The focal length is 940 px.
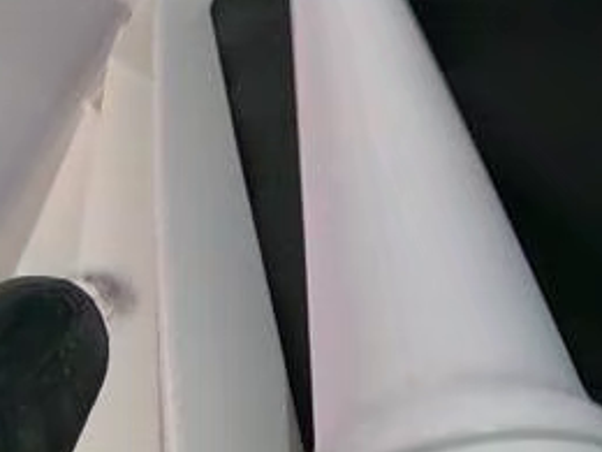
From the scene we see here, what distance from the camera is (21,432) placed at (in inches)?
3.17

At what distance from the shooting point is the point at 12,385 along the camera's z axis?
0.260 feet

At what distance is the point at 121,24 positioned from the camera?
1.866 ft

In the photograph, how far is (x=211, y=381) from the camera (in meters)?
0.222

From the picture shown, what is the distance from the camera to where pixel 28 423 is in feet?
0.270
